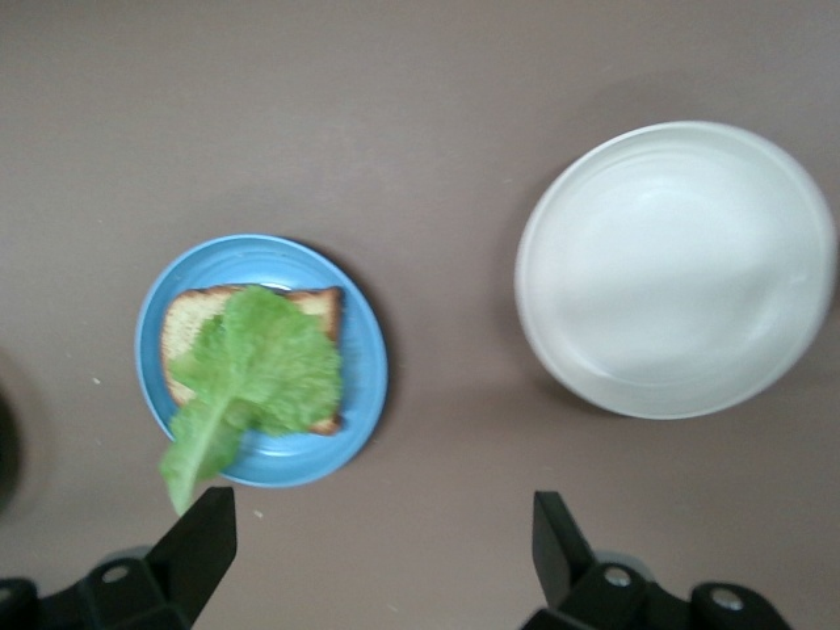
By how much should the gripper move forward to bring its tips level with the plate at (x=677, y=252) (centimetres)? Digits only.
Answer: 19.4
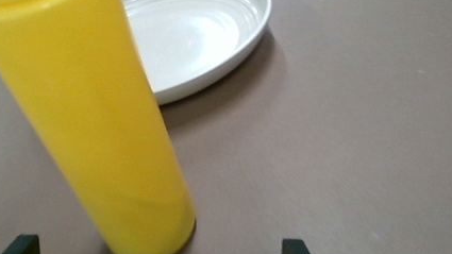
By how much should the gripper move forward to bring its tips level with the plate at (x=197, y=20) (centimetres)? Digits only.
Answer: 20.9
